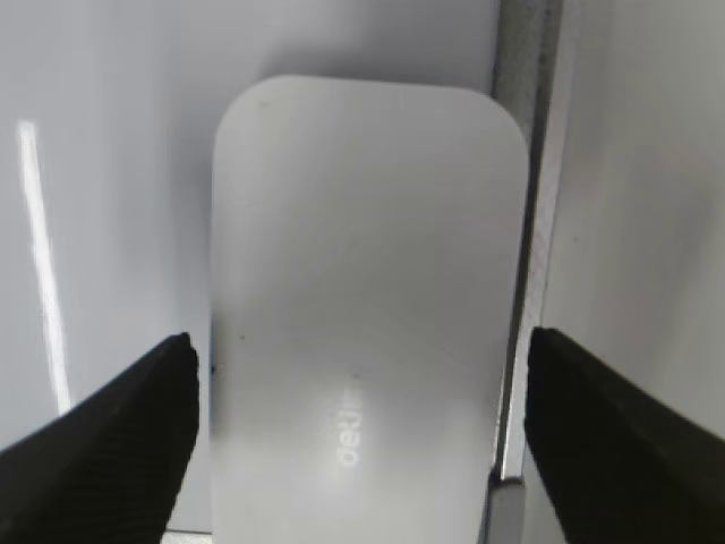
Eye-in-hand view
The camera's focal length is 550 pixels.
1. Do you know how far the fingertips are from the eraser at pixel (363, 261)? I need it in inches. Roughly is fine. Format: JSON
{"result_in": 1}
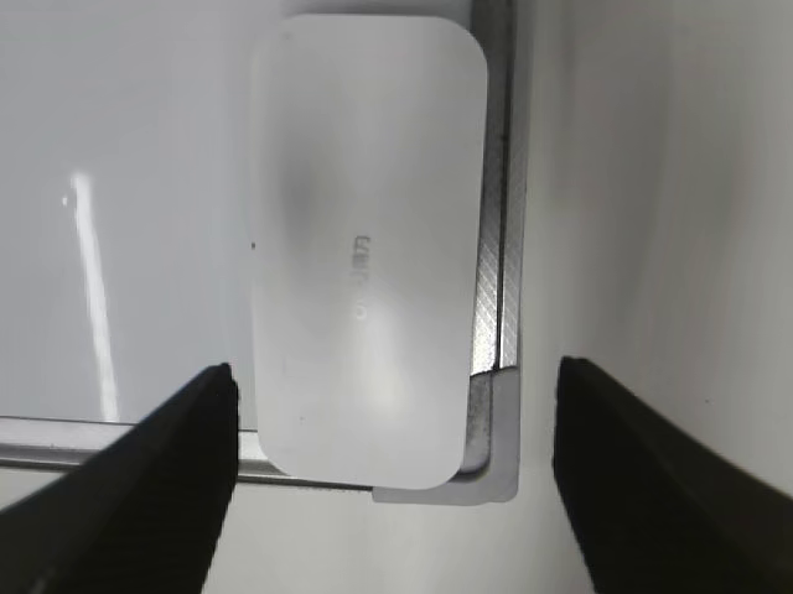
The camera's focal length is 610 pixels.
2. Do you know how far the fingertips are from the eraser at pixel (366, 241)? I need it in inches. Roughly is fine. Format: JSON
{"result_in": 2}
